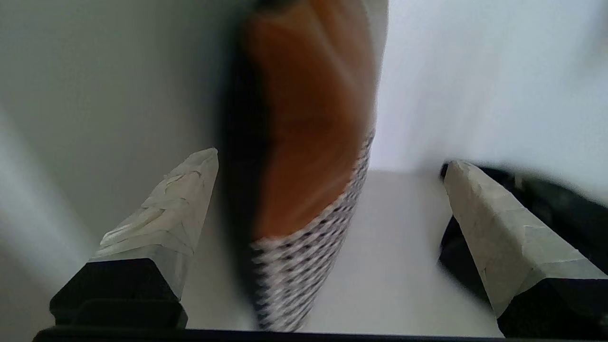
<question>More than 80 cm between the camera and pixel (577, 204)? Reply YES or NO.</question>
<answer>NO</answer>
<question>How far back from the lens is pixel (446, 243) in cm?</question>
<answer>53.1</answer>
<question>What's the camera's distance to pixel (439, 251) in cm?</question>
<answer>52.5</answer>
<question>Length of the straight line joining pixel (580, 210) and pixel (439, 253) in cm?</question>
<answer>23.7</answer>
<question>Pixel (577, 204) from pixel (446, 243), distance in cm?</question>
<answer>22.3</answer>
